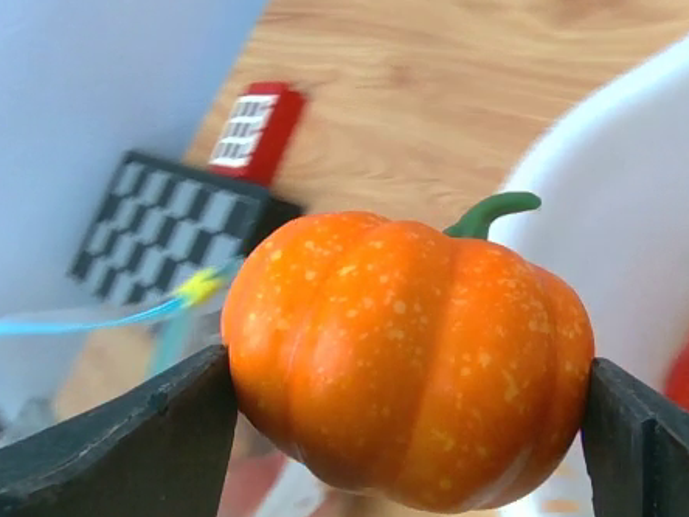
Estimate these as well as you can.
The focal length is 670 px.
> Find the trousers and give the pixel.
Not in frame.
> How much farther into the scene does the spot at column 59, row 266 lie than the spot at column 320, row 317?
27.1 inches.
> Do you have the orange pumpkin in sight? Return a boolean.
True
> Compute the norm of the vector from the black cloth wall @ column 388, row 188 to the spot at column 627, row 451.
Not in frame.
